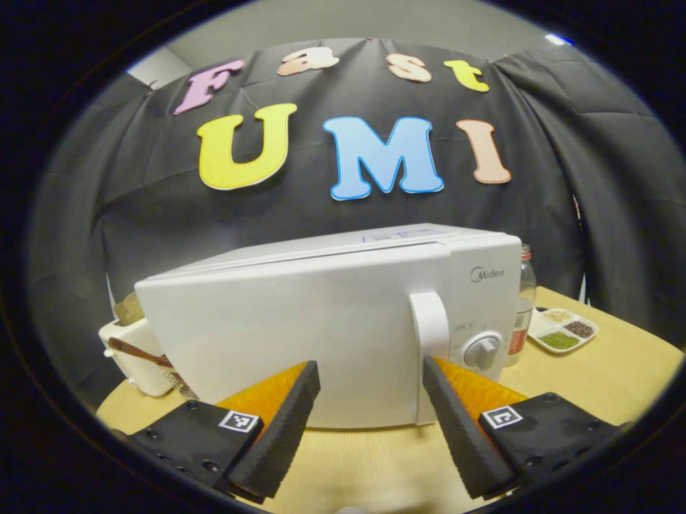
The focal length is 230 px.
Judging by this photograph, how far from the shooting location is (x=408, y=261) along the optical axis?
15.0 cm

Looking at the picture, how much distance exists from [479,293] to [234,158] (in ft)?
2.402

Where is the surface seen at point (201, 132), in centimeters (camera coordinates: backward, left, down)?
(-56.2, 50.5, -48.3)

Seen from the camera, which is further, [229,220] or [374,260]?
[229,220]

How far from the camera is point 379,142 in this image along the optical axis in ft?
2.037

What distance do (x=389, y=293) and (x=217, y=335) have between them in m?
0.159

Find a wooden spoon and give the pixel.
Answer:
(136, 353)

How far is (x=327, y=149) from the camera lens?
613mm

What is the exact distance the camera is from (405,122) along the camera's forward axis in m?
0.622

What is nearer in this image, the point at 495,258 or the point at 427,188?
the point at 495,258

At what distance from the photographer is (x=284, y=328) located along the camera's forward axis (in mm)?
166

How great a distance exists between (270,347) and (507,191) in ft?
2.816

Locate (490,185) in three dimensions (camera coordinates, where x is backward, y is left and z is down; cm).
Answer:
(-62.9, -49.7, -28.6)

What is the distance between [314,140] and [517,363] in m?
0.806

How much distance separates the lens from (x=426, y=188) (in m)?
0.630

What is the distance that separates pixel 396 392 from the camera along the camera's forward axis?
17.5 cm

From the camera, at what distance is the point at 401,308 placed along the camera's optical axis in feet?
0.513

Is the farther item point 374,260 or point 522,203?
point 522,203

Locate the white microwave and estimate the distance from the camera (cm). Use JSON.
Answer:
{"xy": [311, 335], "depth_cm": 16.6}
